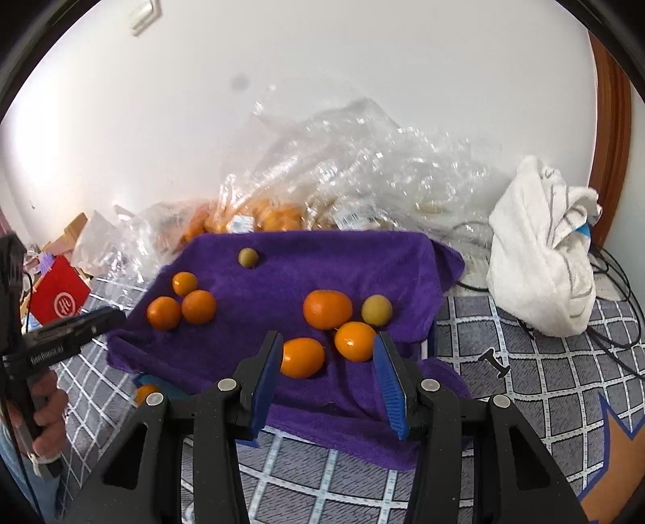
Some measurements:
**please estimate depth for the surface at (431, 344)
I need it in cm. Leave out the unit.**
16.6

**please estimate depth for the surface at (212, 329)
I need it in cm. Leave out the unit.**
24.1

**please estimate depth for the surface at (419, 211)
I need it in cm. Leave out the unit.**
31.5

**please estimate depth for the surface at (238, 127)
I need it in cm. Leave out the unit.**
35.0

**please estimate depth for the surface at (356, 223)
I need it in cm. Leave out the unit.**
30.5

